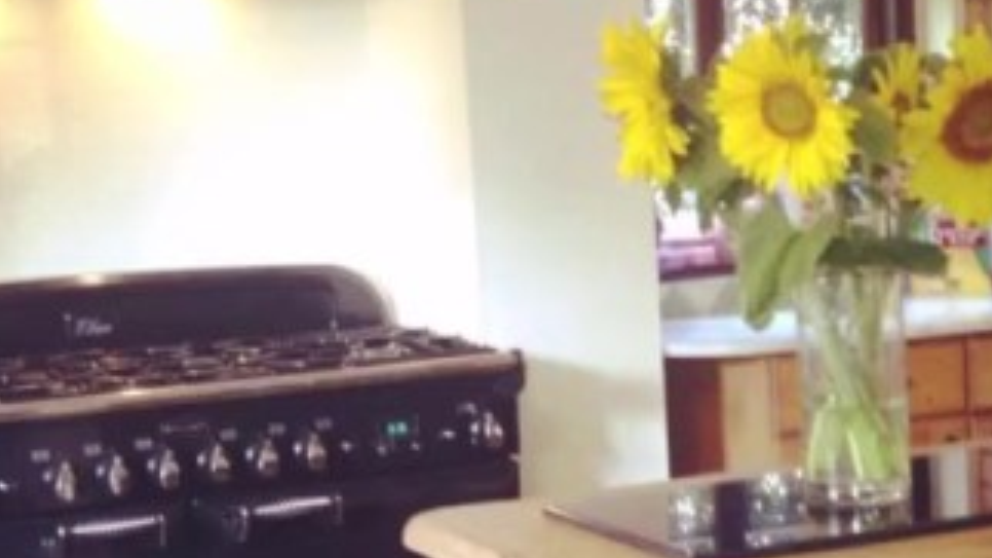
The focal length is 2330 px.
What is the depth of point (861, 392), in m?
2.816
